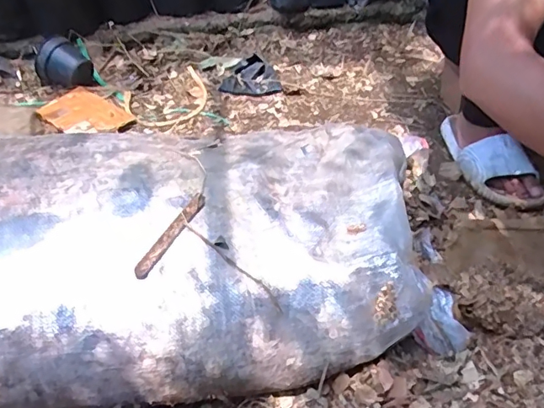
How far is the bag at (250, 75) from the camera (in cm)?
128.5
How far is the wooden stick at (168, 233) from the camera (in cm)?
64.2
